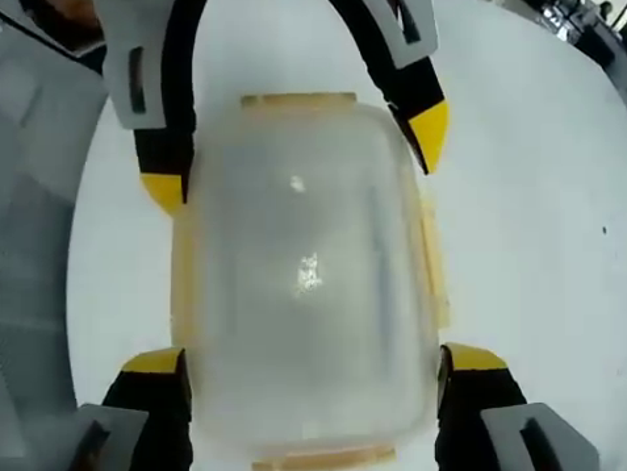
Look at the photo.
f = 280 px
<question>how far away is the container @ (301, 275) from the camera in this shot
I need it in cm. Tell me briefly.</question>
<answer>The container @ (301, 275) sits about 14.5 centimeters away.</answer>
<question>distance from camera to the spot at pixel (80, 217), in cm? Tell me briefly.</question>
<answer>Its depth is about 18.0 centimeters.</answer>
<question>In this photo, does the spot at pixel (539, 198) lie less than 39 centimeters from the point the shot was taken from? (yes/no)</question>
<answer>Yes.</answer>
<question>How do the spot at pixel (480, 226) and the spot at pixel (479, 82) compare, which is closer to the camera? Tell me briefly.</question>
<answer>Closer: the spot at pixel (480, 226)</answer>
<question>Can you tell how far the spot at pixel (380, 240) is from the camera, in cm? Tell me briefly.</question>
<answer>It's 15.1 centimeters away.</answer>
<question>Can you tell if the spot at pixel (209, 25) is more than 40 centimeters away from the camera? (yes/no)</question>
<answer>No.</answer>
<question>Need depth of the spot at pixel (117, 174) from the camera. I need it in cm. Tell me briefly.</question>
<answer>The depth is 19.2 centimeters.</answer>
